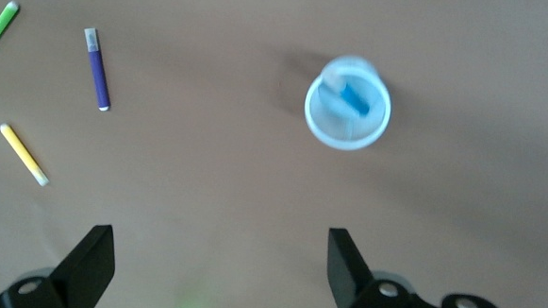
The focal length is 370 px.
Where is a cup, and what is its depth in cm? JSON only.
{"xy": [348, 115], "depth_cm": 48.2}
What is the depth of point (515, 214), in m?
0.464
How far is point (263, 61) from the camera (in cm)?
50.4
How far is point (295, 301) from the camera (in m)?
0.602
